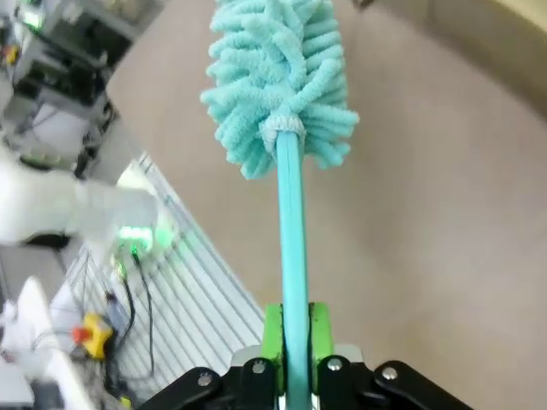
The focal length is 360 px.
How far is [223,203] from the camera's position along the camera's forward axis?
510 millimetres

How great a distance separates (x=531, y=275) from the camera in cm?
31.4

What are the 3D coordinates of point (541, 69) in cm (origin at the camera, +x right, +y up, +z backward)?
(33.2, 17.3, -33.7)

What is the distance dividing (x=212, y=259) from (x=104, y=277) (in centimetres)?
32.9

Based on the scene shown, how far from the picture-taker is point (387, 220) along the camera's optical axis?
0.402 metres

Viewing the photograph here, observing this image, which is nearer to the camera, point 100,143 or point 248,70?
point 248,70

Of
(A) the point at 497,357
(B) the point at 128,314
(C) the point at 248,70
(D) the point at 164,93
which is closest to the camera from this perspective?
(C) the point at 248,70

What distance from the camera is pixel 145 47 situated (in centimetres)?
67.3

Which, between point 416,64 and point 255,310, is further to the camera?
point 255,310

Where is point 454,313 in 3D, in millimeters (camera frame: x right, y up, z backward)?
(198, -118, -347)

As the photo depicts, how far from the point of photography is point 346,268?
16.28 inches

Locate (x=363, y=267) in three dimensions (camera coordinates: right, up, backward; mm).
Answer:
(105, -73, -405)

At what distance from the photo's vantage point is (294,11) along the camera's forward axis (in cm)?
14.4

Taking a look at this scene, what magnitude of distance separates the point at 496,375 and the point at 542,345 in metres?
0.062

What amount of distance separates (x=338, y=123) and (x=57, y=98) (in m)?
2.178

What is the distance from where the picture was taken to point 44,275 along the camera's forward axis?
223.8 cm

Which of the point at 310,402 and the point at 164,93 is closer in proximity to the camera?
the point at 310,402

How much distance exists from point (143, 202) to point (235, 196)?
31.4 cm

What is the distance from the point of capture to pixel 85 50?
1.793 meters

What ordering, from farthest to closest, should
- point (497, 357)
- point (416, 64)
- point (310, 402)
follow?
1. point (416, 64)
2. point (497, 357)
3. point (310, 402)

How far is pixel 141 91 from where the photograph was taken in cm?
64.6

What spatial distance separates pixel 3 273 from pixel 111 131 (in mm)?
1957

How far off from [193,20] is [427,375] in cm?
69.2
